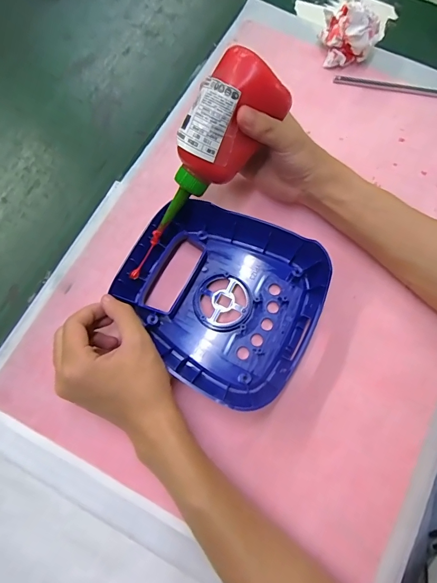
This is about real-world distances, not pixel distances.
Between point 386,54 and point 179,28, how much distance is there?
27.0cm

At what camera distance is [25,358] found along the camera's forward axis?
0.34 metres

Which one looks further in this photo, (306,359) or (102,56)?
(102,56)

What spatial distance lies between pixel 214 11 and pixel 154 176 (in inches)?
10.74

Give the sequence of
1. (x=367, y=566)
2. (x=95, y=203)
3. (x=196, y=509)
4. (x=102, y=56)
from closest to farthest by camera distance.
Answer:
(x=196, y=509), (x=367, y=566), (x=95, y=203), (x=102, y=56)

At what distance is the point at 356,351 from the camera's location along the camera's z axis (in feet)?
1.13

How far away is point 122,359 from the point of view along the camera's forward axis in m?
0.28

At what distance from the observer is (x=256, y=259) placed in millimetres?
365

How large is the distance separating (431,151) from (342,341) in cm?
25.6

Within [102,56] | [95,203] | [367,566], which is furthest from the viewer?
[102,56]

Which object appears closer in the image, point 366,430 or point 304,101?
point 366,430

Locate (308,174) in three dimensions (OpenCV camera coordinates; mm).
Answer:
(83, -108, 331)

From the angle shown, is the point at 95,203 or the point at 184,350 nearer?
the point at 184,350

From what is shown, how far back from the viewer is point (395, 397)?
1.102ft

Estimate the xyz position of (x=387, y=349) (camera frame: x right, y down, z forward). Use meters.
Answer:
(0.163, 0.056, 0.347)

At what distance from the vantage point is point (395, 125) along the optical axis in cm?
42.6

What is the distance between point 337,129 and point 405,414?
0.32m

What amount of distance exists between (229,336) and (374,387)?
14.5cm

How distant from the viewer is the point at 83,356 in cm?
27.2

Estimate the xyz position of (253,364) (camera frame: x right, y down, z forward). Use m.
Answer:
(0.032, 0.069, 0.336)

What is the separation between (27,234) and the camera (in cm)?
39.0

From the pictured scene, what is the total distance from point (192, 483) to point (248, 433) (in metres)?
0.08

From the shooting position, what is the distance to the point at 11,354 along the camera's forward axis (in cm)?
33.5
